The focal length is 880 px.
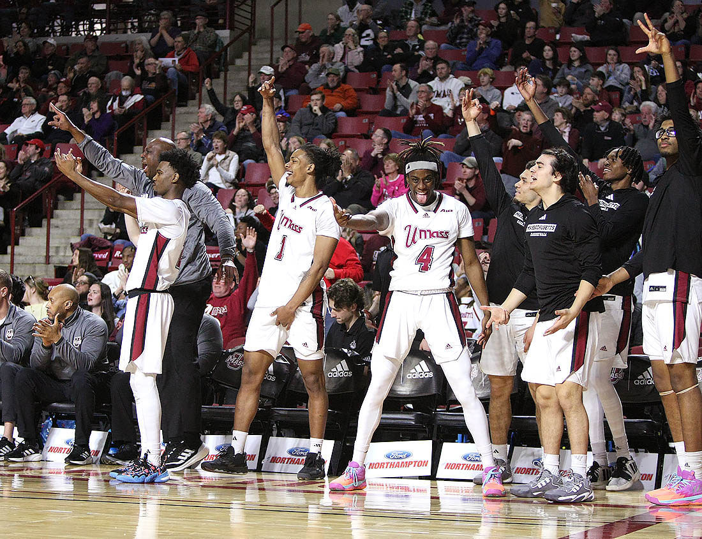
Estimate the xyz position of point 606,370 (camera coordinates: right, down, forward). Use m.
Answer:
(1.64, 0.65, 5.62)

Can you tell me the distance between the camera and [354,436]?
22.4 feet

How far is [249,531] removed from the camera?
11.7 ft

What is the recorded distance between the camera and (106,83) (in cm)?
1555

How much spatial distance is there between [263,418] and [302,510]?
237 centimetres

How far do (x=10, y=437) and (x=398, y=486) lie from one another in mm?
3388

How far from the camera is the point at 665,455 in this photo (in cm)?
596

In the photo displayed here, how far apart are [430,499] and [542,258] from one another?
1504 millimetres

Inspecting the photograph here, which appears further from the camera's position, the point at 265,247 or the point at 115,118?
the point at 115,118

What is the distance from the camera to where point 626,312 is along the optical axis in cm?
575

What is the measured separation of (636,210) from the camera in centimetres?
555

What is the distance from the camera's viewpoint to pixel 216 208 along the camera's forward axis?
6.31 m

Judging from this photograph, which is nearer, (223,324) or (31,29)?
(223,324)

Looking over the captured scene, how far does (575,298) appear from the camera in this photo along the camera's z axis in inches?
187

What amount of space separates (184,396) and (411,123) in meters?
6.89

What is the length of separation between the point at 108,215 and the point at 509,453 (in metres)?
7.82

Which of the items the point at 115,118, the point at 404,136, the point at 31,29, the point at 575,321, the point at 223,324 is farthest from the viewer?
the point at 31,29

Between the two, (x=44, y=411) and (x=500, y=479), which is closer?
(x=500, y=479)

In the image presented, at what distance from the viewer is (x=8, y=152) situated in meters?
14.2

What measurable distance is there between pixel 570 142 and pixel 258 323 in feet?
20.1

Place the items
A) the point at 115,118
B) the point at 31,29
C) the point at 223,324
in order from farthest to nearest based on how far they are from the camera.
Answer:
the point at 31,29
the point at 115,118
the point at 223,324

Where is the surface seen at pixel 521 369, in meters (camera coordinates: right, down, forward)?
(1.26, 0.74, 6.48)

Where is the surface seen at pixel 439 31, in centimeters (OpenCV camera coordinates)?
(150, -404, 1488)
